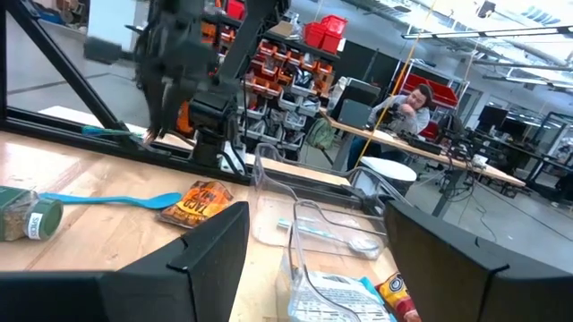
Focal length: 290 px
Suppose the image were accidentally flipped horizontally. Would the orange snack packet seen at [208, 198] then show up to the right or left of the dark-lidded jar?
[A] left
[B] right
A

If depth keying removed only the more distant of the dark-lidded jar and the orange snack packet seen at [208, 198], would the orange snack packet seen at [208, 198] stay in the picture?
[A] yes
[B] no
B

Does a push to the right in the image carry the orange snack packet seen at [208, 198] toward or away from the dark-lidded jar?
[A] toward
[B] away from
B

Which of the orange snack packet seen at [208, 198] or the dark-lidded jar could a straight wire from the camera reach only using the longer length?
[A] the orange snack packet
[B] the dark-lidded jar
A

